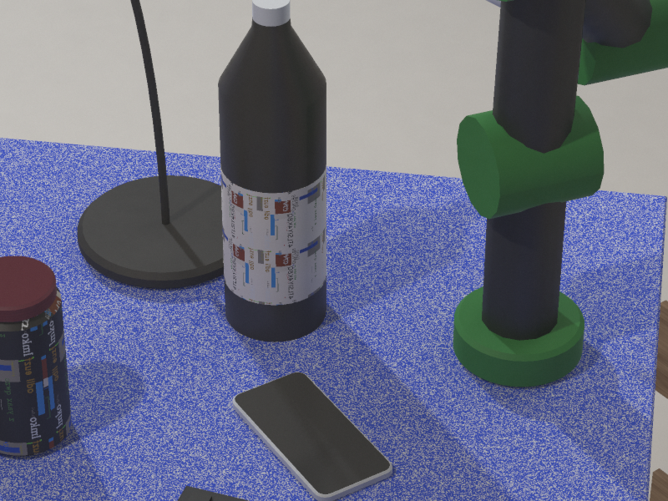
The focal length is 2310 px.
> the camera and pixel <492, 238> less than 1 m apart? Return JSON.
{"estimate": false}
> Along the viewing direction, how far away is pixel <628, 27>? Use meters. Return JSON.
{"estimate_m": 1.85}
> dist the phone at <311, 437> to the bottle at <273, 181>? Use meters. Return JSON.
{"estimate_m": 0.21}
